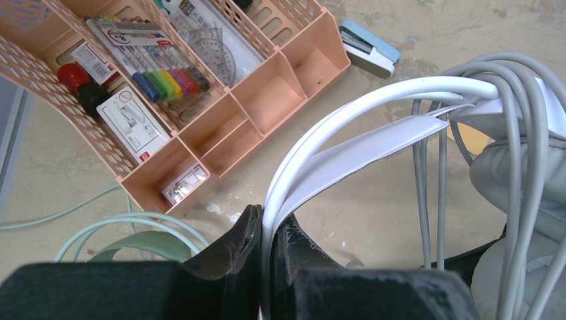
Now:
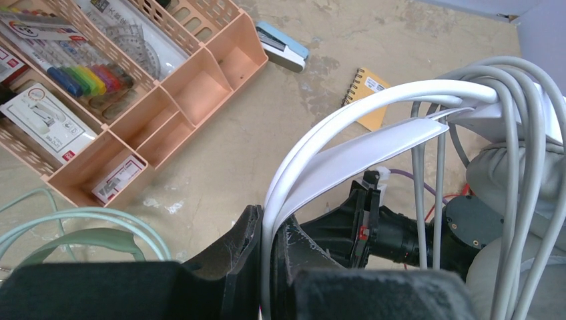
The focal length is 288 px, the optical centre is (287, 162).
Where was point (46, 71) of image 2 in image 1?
[131, 76]
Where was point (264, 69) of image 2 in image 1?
[346, 74]
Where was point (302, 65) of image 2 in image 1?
[390, 69]
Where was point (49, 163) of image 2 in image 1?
[130, 161]
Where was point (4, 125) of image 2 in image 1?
[100, 123]
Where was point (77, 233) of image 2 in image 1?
[140, 236]
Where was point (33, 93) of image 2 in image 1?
[123, 95]
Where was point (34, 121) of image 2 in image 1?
[120, 122]
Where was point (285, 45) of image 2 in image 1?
[372, 47]
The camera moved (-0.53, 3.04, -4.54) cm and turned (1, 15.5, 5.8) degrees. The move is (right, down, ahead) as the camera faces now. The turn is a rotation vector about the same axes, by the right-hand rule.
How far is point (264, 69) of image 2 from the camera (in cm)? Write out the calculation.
Match in image 1: (346, 74)
Lens distortion: small
Without the rotation = (346, 74) rotated by (-1, -15.5, -5.8) degrees = (259, 79)
Shift in y = 79 − 69 = 10 px
Pixels from centre = 79 − 162 = -83 px
Depth = (focal length × move down − pixels from centre × move ahead) / shift = (288 × 3.04 − (-83) × (-4.54)) / 10 = (875.52 − 376.82) / 10 = 498.7 / 10 = 49.9 cm
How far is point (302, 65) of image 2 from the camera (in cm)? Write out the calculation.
Match in image 1: (390, 69)
Lens distortion: small
Without the rotation = (390, 69) rotated by (-1, -15.5, -5.8) degrees = (299, 74)
Shift in y = 74 − 65 = 9 px, too small to triangulate
Depth by eye ≈ 49.0 cm
